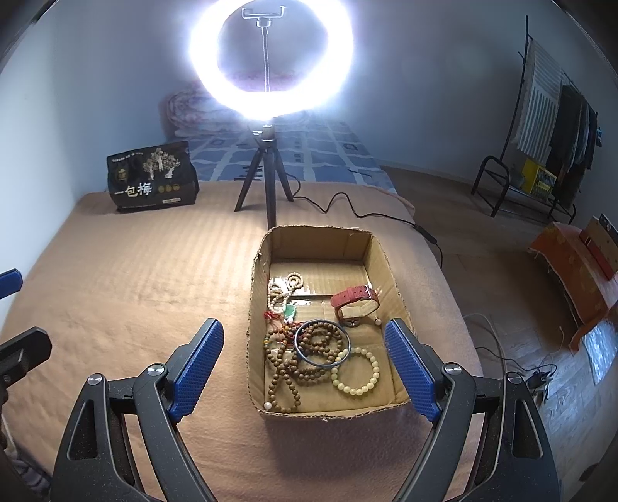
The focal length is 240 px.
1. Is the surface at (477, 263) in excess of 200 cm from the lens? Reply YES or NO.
NO
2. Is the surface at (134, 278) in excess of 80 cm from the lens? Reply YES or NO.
NO
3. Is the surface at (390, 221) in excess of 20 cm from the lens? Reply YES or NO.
YES
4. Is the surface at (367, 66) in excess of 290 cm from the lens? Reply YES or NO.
NO
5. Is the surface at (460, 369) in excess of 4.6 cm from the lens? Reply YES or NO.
YES
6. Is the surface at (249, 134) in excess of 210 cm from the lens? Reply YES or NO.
NO
